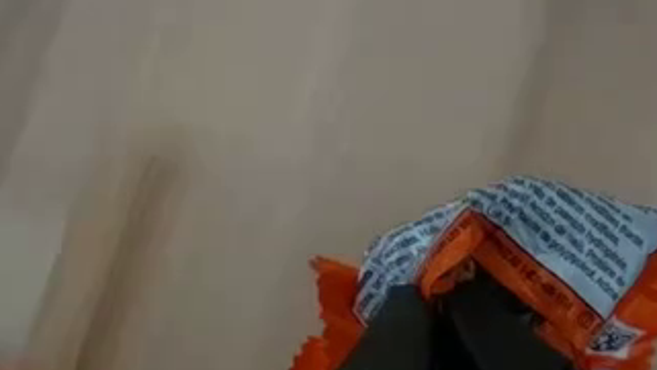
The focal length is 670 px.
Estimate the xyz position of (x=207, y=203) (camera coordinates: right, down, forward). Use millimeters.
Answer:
(-28, 4, 155)

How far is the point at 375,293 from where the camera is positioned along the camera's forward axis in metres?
0.10

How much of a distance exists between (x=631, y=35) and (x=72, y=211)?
138mm

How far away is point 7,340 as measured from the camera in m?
0.15

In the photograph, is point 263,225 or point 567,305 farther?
point 263,225

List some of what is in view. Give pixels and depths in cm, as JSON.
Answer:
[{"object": "bright orange wrapped candy", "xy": [561, 246], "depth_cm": 10.7}]

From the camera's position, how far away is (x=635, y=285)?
0.11m

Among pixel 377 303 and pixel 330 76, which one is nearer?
pixel 377 303

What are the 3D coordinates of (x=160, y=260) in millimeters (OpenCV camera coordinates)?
(-38, 17, 153)

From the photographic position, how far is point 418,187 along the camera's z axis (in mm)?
152

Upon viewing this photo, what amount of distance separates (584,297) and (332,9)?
93 mm

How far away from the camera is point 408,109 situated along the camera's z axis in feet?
0.51

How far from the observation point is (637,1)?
0.511ft

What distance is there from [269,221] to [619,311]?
0.256 feet

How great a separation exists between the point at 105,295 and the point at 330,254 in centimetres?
5.2

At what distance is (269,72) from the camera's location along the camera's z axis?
160 mm

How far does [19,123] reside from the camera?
0.16 metres
